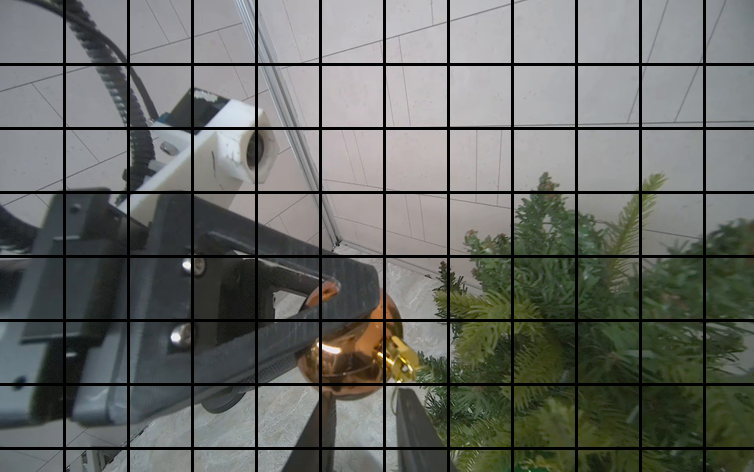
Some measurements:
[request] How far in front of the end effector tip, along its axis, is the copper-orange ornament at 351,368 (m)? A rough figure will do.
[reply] 0.01 m
